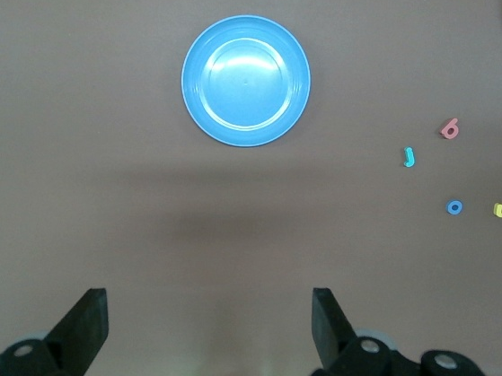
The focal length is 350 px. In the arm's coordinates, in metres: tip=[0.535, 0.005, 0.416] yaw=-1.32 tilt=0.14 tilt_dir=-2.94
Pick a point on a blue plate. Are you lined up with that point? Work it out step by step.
Blue plate: at (246, 80)
Where the gripper would land: (227, 144)
Error right in the picture: about 0.032 m
Error up in the picture: about 0.101 m
Picture right, in the arm's axes = (cos(yaw), sin(yaw)) = (cos(-1.32), sin(-1.32)) = (0.248, -0.969)
Picture up, in the arm's axes = (-sin(yaw), cos(yaw)) = (0.969, 0.248)
Move = error right * picture right + error up * picture up = 0.032 * (0.248, -0.969) + 0.101 * (0.969, 0.248) = (0.106, -0.006) m
New position = tip + move = (0.535, 0.005) + (0.106, -0.006) = (0.641, -0.001) m
Distance to move = sqrt(0.106^2 + (-0.006)^2) = 0.106 m
Lined up (within 0.02 m)? 0.106 >= 0.02, so no
